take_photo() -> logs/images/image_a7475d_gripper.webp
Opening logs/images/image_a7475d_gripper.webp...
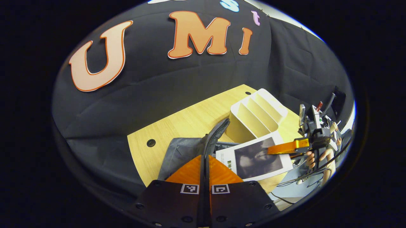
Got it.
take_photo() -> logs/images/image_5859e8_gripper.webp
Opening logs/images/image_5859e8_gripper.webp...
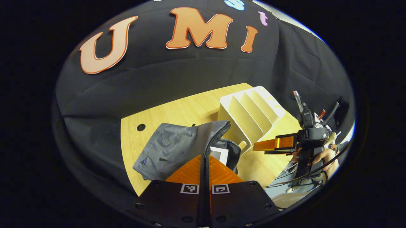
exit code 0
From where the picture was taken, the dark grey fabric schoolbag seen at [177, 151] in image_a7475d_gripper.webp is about 17.2 inches away.
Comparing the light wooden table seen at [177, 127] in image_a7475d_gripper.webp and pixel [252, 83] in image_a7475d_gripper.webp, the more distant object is pixel [252, 83] in image_a7475d_gripper.webp.
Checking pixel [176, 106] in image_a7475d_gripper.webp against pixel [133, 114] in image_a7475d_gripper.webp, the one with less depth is pixel [133, 114] in image_a7475d_gripper.webp.
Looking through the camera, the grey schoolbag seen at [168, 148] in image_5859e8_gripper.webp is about 15.7 inches away.
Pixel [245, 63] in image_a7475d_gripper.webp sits 29.0 inches from the camera.
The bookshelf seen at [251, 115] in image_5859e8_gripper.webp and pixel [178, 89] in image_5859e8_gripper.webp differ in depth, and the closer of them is the bookshelf seen at [251, 115] in image_5859e8_gripper.webp.
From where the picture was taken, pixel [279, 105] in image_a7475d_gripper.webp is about 19.7 inches away.
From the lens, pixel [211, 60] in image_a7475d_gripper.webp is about 20.5 inches away.
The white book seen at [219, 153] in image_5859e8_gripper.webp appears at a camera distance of 14.6 inches.
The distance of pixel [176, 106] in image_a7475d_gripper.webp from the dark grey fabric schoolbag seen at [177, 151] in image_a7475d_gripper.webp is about 13.1 inches.
